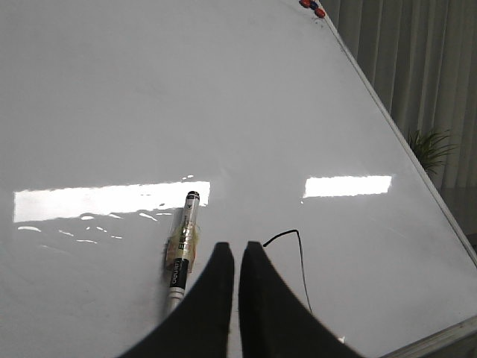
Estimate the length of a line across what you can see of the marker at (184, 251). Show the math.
Actual size: about 1.9 cm
Opposite edges: (175, 250), (194, 253)
Size in pixels = sqrt((194 - 175)^2 + (253 - 250)^2) = 19 px
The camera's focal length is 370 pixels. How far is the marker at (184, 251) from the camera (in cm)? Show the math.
Depth = focal length * actual size / size in pixels = 370 * 1.9 / 19 = 37.0 cm
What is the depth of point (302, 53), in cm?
73.7
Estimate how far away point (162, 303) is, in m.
0.347
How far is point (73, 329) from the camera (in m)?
0.302
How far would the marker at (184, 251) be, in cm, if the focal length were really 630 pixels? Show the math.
Depth = focal length * actual size / size in pixels = 630 * 1.9 / 19 = 63.0 cm
